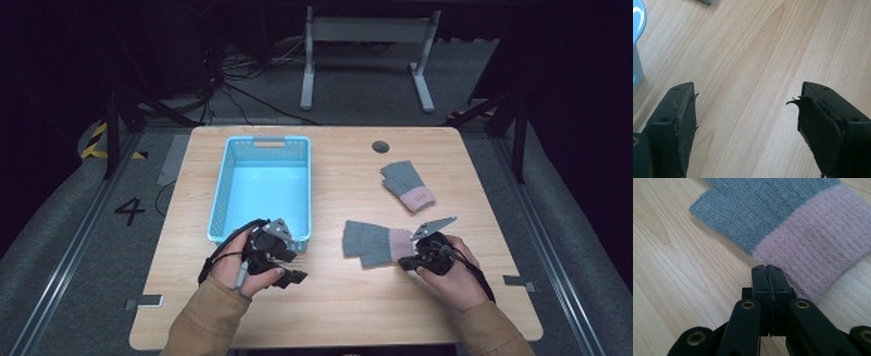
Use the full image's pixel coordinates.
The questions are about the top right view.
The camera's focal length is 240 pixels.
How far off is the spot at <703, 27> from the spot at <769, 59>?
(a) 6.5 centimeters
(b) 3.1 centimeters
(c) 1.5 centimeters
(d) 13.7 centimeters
(a)
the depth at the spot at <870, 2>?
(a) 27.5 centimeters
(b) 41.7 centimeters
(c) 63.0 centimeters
(a)
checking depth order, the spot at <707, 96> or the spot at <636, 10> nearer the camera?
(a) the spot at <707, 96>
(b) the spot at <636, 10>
(b)
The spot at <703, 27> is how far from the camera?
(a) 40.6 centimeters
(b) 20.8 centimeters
(b)
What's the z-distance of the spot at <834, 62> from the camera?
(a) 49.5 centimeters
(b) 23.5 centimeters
(b)
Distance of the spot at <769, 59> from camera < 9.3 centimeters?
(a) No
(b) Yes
(a)
